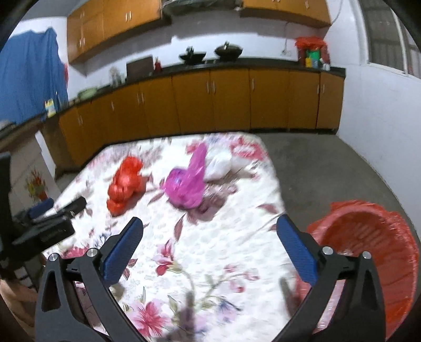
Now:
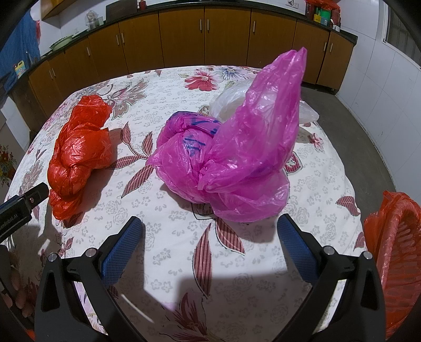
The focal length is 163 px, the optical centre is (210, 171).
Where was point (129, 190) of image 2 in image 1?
[151, 201]
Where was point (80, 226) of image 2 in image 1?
[123, 216]
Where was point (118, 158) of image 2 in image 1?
[147, 188]
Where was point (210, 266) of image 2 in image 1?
[181, 229]
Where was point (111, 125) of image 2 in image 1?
[142, 172]
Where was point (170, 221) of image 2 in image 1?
[168, 212]
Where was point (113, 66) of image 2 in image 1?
[134, 122]
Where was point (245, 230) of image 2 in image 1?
[200, 216]
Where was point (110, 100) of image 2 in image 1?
[140, 158]
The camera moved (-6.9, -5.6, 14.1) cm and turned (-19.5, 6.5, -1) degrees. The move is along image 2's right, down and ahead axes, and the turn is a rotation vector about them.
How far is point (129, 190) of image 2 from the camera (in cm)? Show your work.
Match in image 1: (151, 201)
Lens distortion: too large to triangulate
Estimated depth ≈ 12.5 cm
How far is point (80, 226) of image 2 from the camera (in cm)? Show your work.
Match in image 1: (123, 216)
Lens distortion: too large to triangulate
Estimated depth ≈ 10.2 cm
